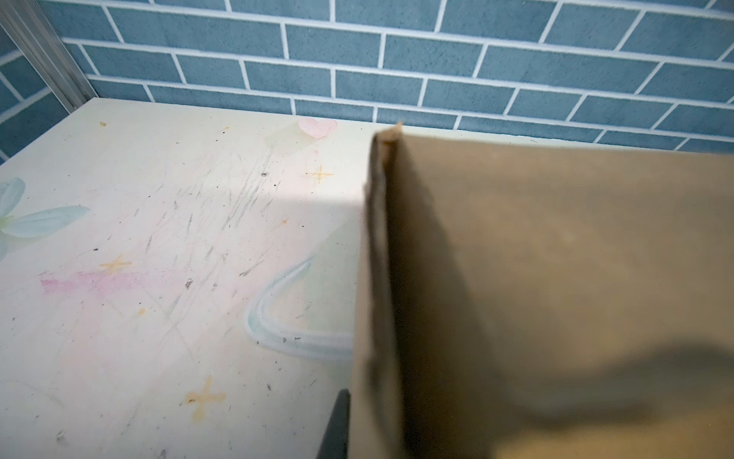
Does the camera see the surface at x=170, y=327 at a greater distance than the surface at x=214, y=423? Return a boolean.
true
Let me know the depth of the surface at x=192, y=90. Give it in cm. A rough figure will do.
39 cm
Which is the more faraway one, the surface at x=413, y=127 or the surface at x=176, y=355?
the surface at x=413, y=127
What is the distance between the surface at x=192, y=90 and the surface at x=413, y=127, measured point to point (cm)? A rough figure will do.
34 cm
What distance is the surface at x=181, y=139 from the camera at (cm)? A rough figure will do.
32 cm
distance from camera to the surface at x=214, y=37 (cm)? A rough figure will do.
34 cm
